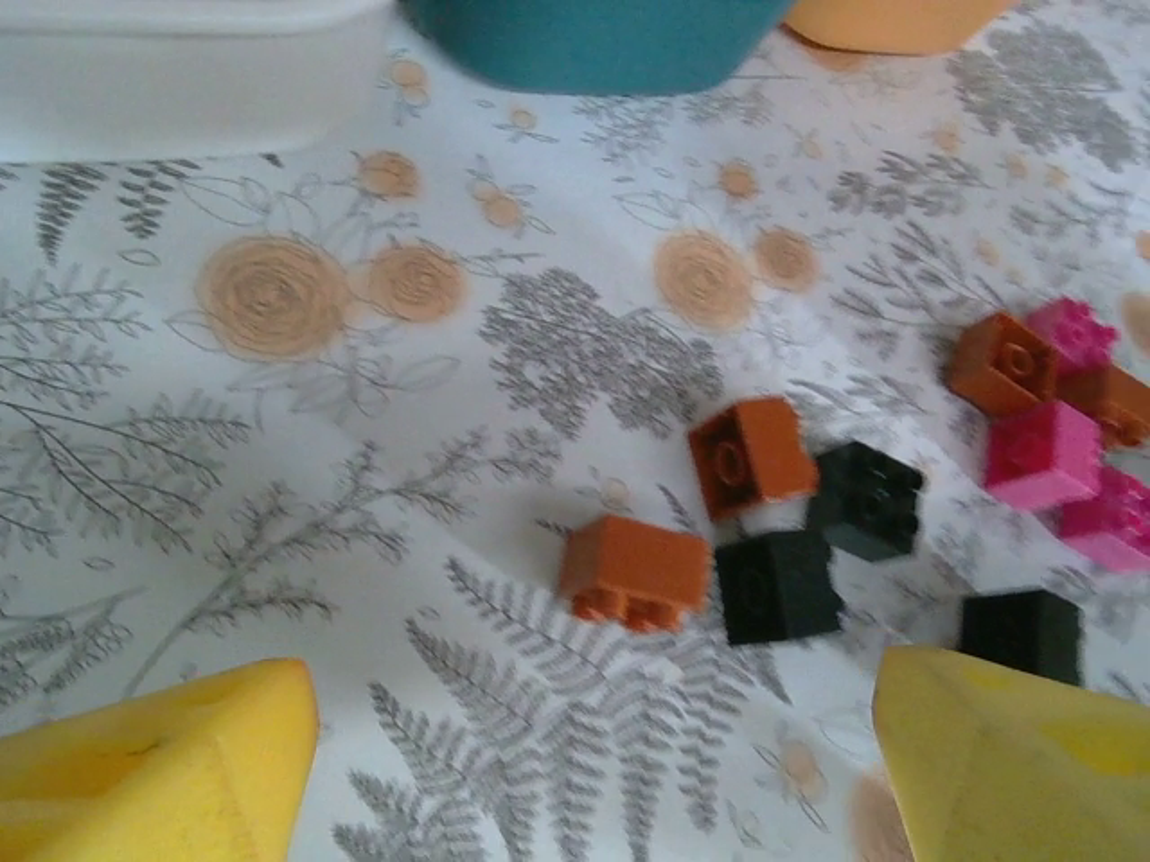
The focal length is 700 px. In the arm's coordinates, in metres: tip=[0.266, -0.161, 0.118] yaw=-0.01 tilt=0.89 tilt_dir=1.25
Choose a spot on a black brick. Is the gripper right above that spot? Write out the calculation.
Black brick: pixel (775, 584)
Where the gripper would land: (454, 701)
Offset right in the image ≈ 0.084 m
Offset up in the image ≈ 0.031 m
Image right, in the arm's axes = (cos(yaw), sin(yaw)) = (cos(-0.01), sin(-0.01)) = (1.000, -0.010)
Image up, in the arm's axes = (-sin(yaw), cos(yaw)) = (0.010, 1.000)
Move = offset right × image right + offset up × image up = 0.084 × (1.000, -0.010) + 0.031 × (0.010, 1.000) = (0.084, 0.030) m
Target = tip + move = (0.266, -0.161) + (0.084, 0.030) = (0.350, -0.131) m
Length of the move = √(0.084² + 0.030²) = 0.089 m
Lined up (within 0.02 m)? 0.089 ≥ 0.02, so no
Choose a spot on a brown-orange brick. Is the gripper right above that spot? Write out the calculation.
Brown-orange brick: pixel (635, 570)
Where the gripper would land: (454, 701)
Offset right in the image ≈ 0.039 m
Offset up in the image ≈ 0.031 m
Image right, in the arm's axes = (cos(yaw), sin(yaw)) = (cos(-0.01), sin(-0.01)) = (1.000, -0.010)
Image up, in the arm's axes = (-sin(yaw), cos(yaw)) = (0.010, 1.000)
Move = offset right × image right + offset up × image up = 0.039 × (1.000, -0.010) + 0.031 × (0.010, 1.000) = (0.039, 0.031) m
Target = tip + move = (0.266, -0.161) + (0.039, 0.031) = (0.305, -0.130) m
Length of the move = √(0.039² + 0.031²) = 0.050 m
Lined up (within 0.02 m)? 0.050 ≥ 0.02, so no
